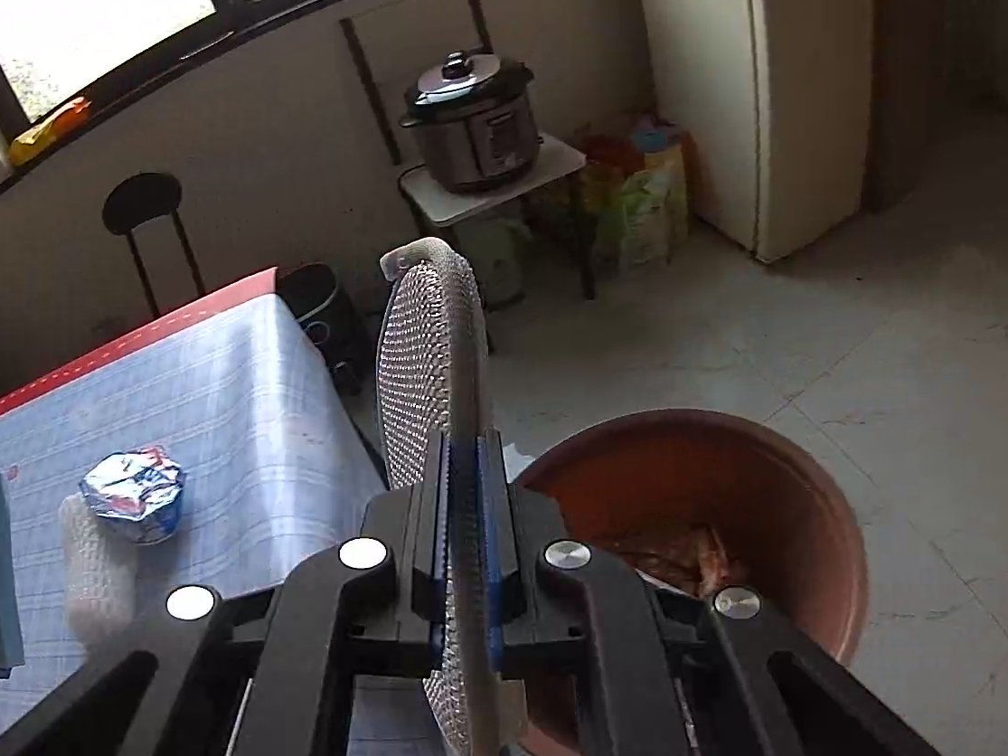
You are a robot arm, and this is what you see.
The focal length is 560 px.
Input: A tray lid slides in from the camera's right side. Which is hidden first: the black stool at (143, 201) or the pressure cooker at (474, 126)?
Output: the pressure cooker
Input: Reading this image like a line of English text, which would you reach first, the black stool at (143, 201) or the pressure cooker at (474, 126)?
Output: the black stool
